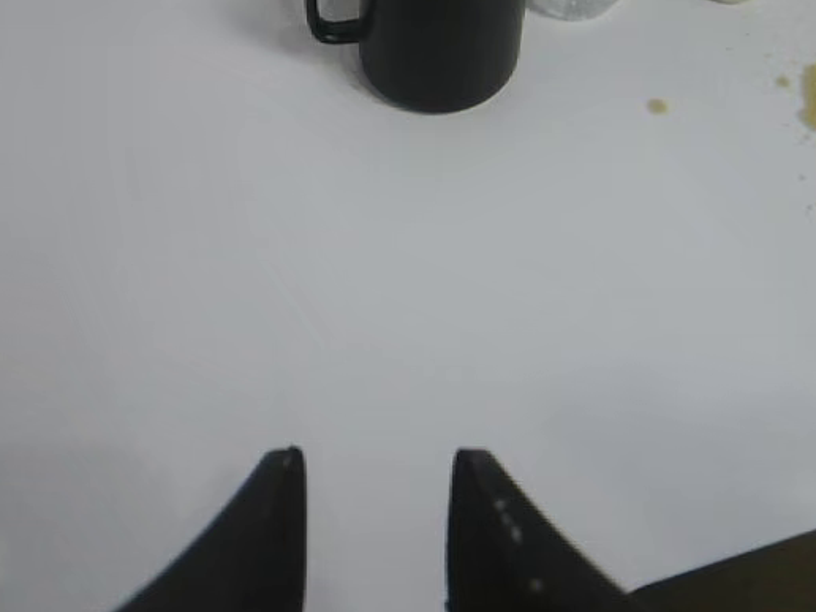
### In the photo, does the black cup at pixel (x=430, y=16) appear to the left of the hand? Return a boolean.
False

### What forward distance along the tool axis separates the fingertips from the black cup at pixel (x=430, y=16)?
30.3 centimeters.

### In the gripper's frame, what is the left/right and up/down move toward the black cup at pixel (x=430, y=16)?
3.0 centimeters right / 6.7 centimeters up.

